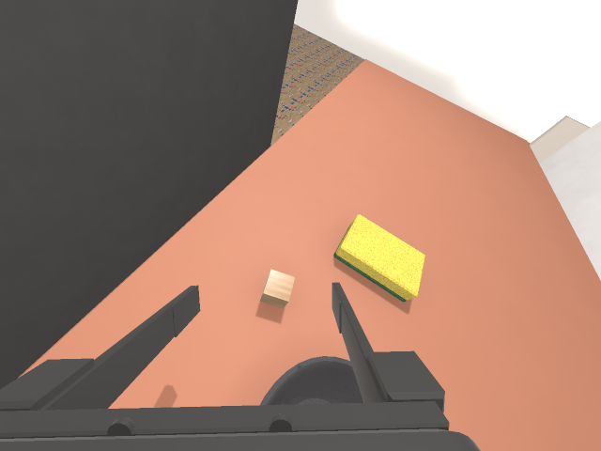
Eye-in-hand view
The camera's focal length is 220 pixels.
> Which has the lower depth value, the sponge near (381, 258) or point (422, 146)?
A) point (422, 146)
B) the sponge near (381, 258)
B
> how far is the sponge near (381, 258) from the cube near (277, 288) in real life
A) 20.6 centimeters
B) 12.7 centimeters
B
> Out of point (568, 246) and the cube near (277, 288), which is closer in?
A) point (568, 246)
B) the cube near (277, 288)
B
